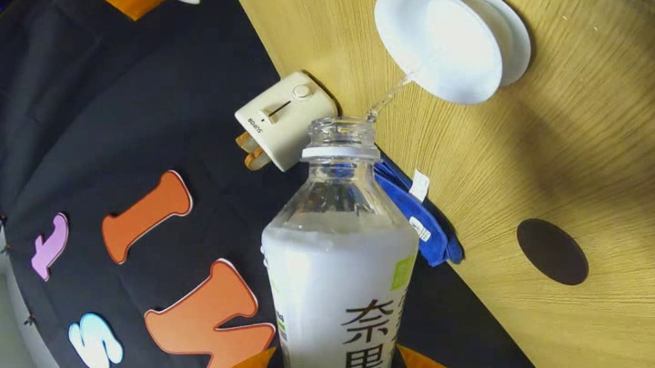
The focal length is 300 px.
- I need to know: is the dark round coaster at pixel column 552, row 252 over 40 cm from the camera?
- no
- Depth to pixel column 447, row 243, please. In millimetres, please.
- approximately 410 mm
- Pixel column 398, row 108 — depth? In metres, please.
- approximately 0.337 m
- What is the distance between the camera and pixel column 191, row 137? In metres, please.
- approximately 0.639 m
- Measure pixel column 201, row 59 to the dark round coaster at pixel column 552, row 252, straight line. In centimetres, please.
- approximately 77.5 cm
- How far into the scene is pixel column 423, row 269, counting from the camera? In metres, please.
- approximately 0.569 m
